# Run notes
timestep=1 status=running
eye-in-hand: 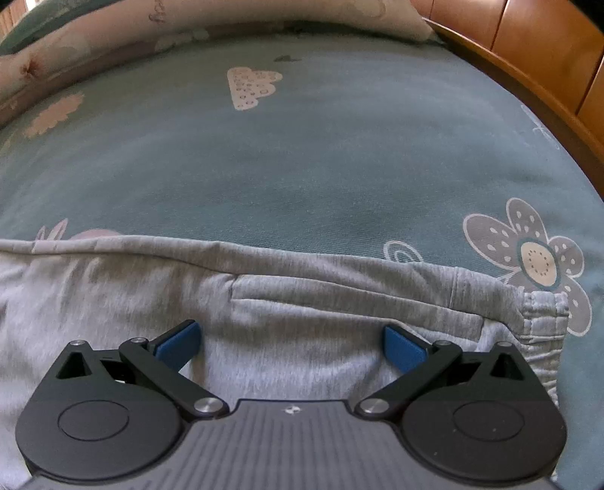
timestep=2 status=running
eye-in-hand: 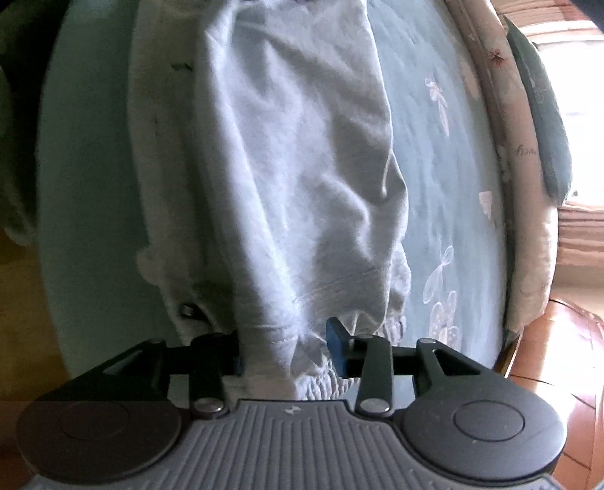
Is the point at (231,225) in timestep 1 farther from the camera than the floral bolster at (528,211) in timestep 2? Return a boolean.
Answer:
False
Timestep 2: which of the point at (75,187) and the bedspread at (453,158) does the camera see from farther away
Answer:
The bedspread at (453,158).
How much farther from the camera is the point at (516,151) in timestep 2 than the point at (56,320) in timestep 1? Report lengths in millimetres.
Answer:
458 millimeters.
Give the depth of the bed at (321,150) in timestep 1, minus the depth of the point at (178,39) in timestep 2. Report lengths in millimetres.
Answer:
115 millimeters.
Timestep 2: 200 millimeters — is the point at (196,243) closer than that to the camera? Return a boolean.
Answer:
True
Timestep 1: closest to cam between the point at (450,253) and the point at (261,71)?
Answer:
The point at (450,253).
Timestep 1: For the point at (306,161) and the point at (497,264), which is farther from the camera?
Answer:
The point at (306,161).
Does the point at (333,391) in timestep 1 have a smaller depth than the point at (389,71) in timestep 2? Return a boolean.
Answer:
True
